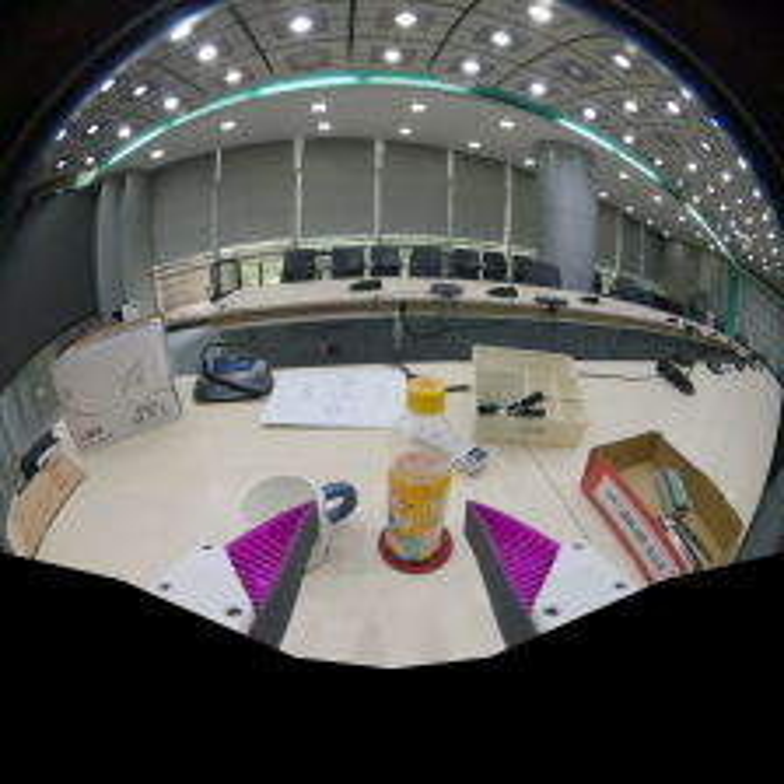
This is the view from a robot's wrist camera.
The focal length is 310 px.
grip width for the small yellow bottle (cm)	5.0
